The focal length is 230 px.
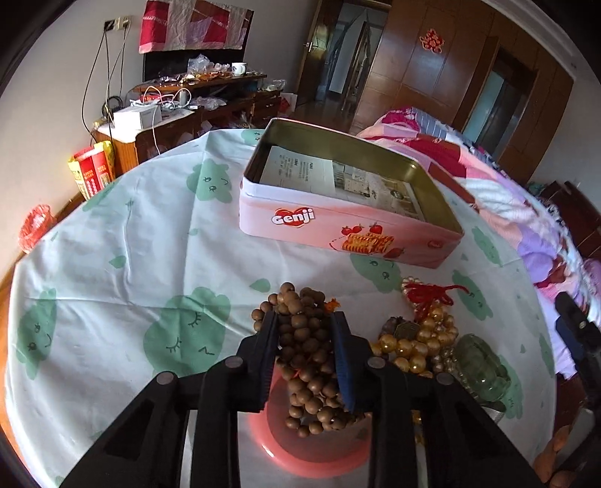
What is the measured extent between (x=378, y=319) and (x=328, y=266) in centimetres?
5.4

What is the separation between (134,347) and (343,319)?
4.54 inches

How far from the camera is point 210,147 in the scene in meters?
0.231

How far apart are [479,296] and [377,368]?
0.198m

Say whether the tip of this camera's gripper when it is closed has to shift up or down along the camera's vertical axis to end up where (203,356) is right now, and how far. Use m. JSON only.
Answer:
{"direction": "down", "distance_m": 0.018}

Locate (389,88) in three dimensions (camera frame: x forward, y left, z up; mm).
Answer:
(2116, -1069, 2110)

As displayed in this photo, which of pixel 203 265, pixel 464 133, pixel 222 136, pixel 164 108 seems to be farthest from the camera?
pixel 464 133

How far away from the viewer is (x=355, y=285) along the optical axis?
6.58 inches

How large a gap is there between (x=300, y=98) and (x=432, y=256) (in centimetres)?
334.9

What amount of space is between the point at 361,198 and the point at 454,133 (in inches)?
61.77

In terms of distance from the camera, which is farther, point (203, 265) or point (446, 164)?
point (446, 164)

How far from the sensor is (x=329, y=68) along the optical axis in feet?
9.208

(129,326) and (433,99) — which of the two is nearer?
(129,326)

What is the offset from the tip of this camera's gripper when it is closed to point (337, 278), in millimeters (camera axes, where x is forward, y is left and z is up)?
(37, -26, 21)

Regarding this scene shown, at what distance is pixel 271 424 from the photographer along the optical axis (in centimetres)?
9.4

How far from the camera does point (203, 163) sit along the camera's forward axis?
211 millimetres

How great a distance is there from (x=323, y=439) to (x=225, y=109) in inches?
60.67

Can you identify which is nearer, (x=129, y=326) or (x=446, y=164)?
(x=129, y=326)

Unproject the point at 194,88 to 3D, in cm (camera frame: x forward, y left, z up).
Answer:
(87.9, 58.0, 91.7)

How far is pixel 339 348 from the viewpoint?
0.088 m

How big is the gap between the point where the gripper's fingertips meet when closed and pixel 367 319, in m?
0.049

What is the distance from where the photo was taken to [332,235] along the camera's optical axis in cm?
17.3

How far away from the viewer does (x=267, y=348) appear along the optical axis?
87 millimetres

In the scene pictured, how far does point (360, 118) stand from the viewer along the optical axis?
2.573 m

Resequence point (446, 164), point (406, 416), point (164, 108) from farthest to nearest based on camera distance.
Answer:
1. point (164, 108)
2. point (446, 164)
3. point (406, 416)

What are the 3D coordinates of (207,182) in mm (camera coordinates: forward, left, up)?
(197, 90, 73)

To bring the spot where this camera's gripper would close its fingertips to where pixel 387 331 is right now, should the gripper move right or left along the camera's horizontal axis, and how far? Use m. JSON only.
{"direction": "right", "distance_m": 0.057}
